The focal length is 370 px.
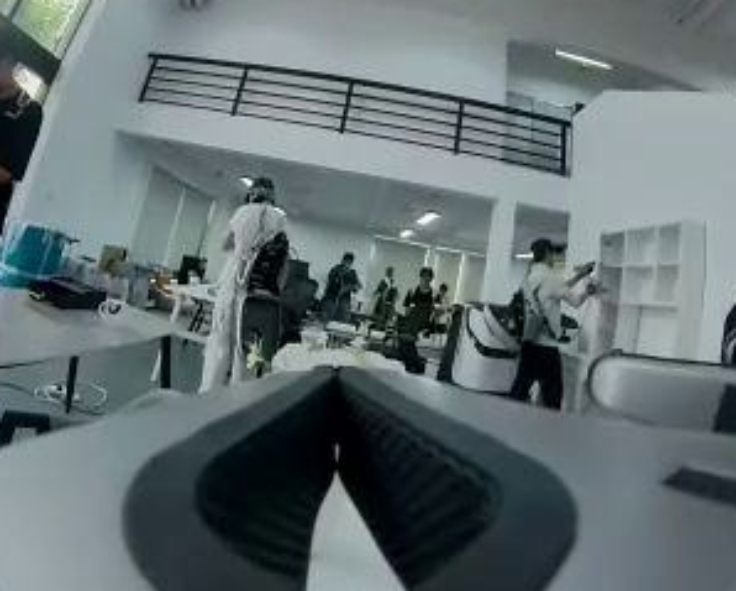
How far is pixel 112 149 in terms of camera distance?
13.077 ft

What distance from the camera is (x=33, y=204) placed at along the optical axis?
3023 mm

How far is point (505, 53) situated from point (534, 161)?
155.8 centimetres

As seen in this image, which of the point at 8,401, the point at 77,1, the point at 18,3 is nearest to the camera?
the point at 8,401

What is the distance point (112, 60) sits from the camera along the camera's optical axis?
3355 millimetres

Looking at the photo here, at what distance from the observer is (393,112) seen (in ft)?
13.741

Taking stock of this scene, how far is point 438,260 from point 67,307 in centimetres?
638.2

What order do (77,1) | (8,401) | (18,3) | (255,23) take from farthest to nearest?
(255,23), (77,1), (18,3), (8,401)

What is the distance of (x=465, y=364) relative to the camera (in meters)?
3.693

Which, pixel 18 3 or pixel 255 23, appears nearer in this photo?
pixel 18 3

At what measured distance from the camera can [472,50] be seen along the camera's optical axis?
4180 millimetres

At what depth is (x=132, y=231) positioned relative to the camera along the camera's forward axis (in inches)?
196.06

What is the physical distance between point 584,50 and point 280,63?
14.349 ft

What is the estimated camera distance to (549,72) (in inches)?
207.52

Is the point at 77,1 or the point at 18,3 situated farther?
the point at 77,1

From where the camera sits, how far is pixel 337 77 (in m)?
4.080

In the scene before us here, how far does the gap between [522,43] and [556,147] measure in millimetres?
1575

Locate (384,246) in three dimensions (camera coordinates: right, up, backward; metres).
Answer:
(0.307, 0.906, -6.976)

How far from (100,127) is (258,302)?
11.807ft

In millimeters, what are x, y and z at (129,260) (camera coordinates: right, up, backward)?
(-3568, 357, -5000)

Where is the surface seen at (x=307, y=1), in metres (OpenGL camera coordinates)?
(-0.782, 4.020, -4.028)

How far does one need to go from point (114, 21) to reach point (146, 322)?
4320 millimetres

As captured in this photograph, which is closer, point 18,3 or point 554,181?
point 18,3
